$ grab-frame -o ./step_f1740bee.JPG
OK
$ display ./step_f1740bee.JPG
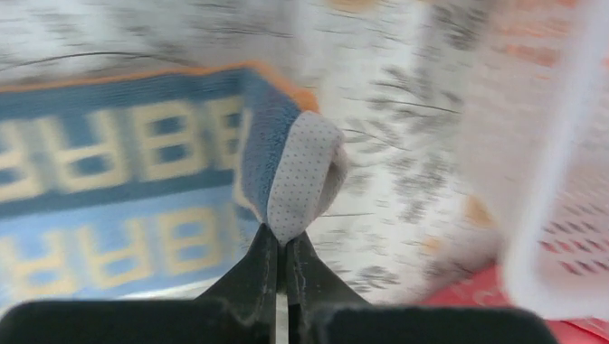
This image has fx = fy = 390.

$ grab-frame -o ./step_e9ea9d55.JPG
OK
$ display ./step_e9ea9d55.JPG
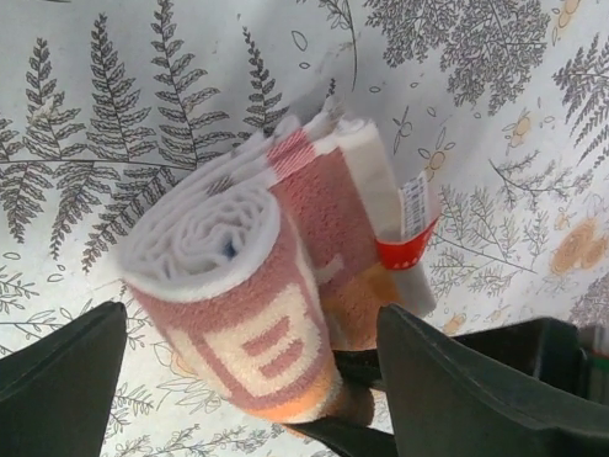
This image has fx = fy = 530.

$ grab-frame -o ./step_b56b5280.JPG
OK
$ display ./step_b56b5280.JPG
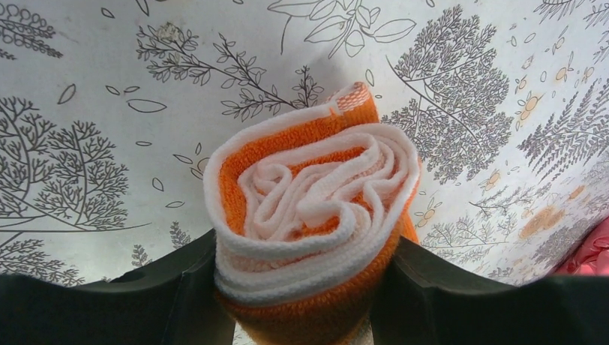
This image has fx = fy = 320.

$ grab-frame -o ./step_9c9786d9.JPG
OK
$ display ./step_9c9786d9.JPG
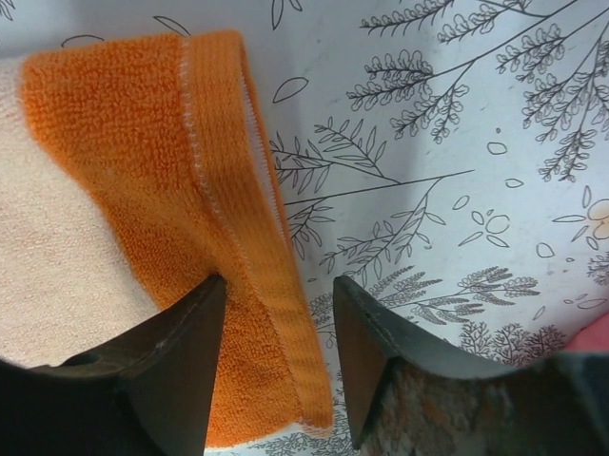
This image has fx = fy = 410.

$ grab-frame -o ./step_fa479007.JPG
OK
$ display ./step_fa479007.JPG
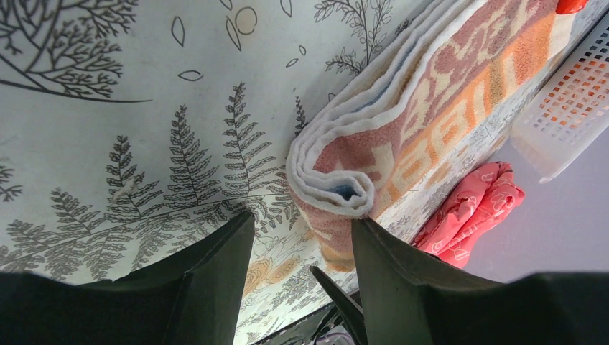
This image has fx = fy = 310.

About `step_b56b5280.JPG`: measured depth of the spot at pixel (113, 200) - 119 mm
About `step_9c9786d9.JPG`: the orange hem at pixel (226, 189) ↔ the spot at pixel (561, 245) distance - 126 mm
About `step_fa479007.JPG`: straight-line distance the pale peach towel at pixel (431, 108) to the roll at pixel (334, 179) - 84 mm
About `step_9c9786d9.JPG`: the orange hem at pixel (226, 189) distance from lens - 114 mm
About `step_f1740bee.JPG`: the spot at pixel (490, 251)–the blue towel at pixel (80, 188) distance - 280 mm
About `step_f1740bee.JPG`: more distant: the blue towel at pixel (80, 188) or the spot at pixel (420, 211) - the spot at pixel (420, 211)
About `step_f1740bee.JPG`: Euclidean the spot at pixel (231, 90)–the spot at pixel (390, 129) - 98 mm
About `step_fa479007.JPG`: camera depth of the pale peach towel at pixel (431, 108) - 177 mm
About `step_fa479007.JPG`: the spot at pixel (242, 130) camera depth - 111 mm
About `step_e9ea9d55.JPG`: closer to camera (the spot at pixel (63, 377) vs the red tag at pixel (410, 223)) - the spot at pixel (63, 377)
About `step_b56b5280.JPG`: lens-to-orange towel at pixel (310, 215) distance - 93 mm
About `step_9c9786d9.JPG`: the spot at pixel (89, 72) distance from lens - 101 mm
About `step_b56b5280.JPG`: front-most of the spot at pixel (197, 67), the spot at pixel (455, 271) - the spot at pixel (455, 271)
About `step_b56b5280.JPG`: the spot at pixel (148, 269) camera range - 79 mm
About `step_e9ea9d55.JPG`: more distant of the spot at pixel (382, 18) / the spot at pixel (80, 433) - the spot at pixel (382, 18)
